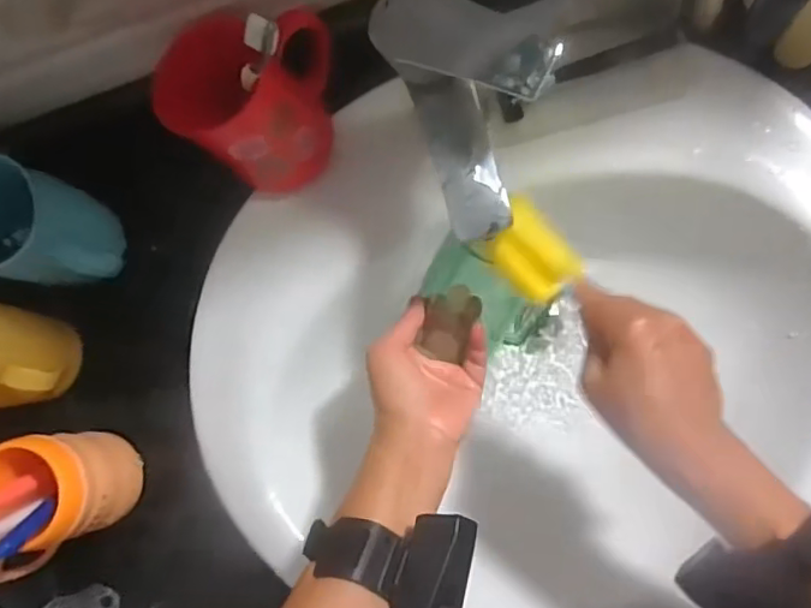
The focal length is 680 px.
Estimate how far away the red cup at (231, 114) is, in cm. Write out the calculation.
Opposite edges: (255, 15), (255, 190)
Actual size ~ 12.7 cm
Apparent size = 190 - 15 = 175 px
Distance = focal length * actual size / apparent size = 680 * 12.7 / 175 = 49.3 cm
